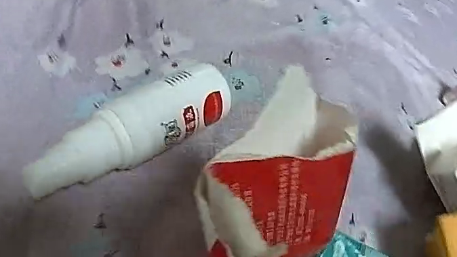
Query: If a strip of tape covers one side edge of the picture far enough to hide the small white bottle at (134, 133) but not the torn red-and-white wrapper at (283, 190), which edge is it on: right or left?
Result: left
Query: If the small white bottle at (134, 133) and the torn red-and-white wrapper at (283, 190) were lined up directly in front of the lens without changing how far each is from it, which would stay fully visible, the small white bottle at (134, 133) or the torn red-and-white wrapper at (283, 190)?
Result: the torn red-and-white wrapper
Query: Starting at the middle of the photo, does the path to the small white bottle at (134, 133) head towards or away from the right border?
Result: away from
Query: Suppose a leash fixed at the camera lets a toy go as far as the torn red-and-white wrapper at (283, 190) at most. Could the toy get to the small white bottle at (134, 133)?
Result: no
